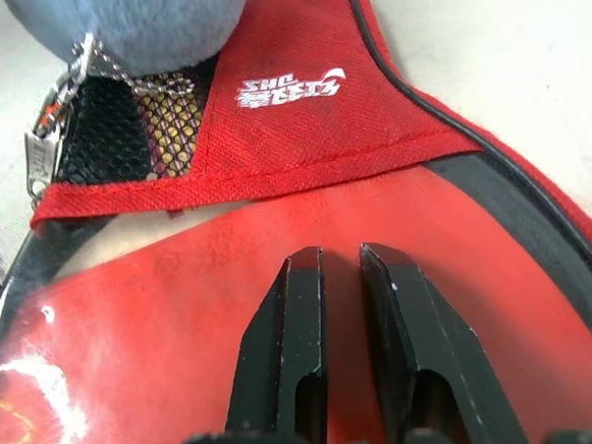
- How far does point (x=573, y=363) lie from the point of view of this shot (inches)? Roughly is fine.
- The camera is 4 inches from point (x=573, y=363).
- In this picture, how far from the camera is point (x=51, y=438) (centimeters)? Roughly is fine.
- Roughly 9 centimeters from the viewpoint.
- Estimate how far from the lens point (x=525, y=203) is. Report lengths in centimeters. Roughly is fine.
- 11 centimeters, roughly.
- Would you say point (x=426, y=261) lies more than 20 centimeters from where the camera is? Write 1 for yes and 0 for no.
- 0
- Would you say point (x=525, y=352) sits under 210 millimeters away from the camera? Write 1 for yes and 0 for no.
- 1
